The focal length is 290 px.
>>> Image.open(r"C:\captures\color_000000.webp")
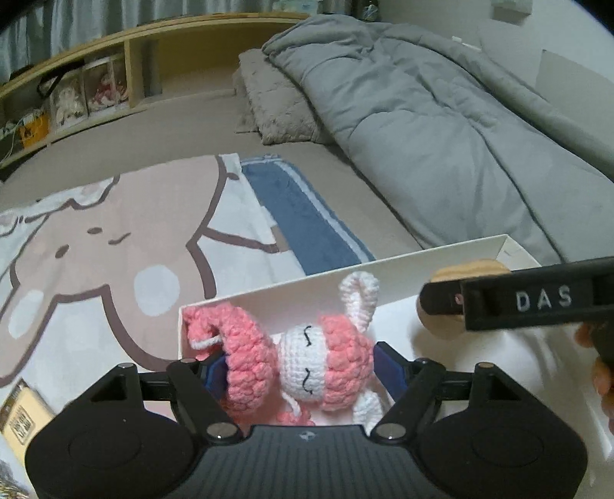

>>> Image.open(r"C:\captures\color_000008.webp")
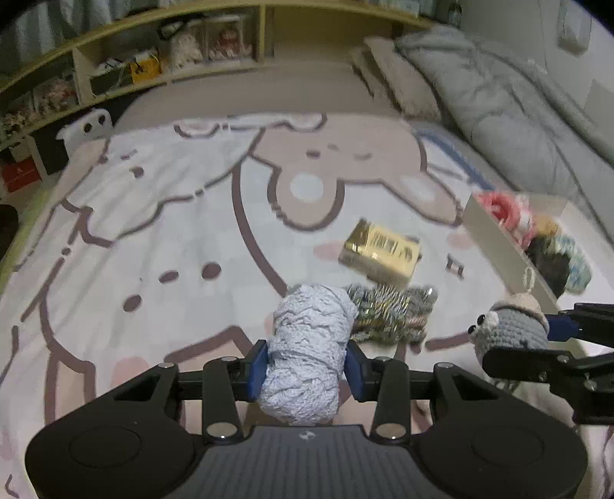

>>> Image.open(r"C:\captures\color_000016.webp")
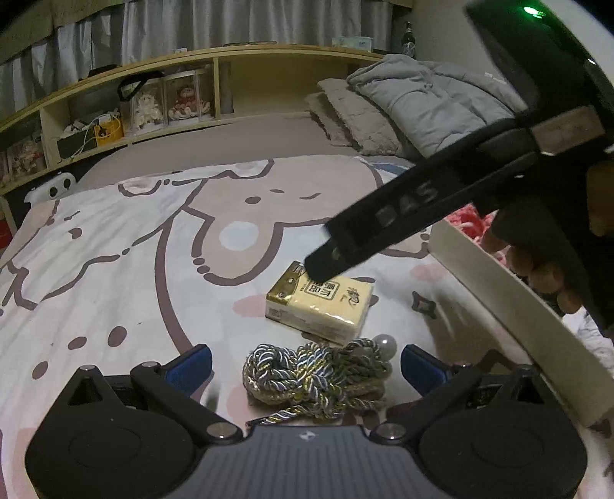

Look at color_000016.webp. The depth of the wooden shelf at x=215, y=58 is 730 mm.
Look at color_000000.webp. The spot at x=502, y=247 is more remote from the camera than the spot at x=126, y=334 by 55 mm.
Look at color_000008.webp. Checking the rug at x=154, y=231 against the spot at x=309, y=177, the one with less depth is the rug at x=154, y=231.
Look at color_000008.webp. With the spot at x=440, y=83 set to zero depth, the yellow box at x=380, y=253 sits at -311 mm.
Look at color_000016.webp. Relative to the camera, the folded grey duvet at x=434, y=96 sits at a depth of 613 mm.
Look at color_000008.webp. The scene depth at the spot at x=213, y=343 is 213 mm.
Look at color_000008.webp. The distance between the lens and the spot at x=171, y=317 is 223 mm.
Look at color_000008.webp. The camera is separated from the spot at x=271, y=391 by 116 mm.
